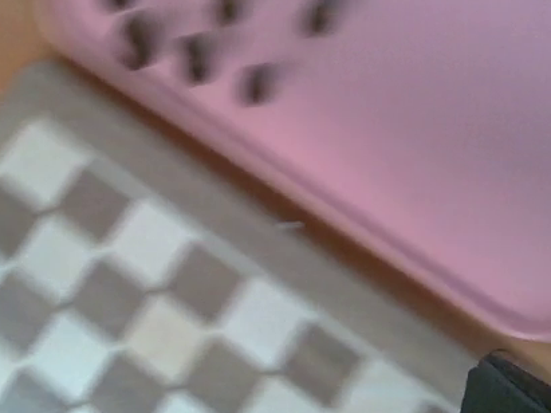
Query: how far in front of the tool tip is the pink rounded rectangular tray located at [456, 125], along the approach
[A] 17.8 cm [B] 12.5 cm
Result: [A]
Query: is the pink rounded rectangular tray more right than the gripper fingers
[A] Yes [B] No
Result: [A]
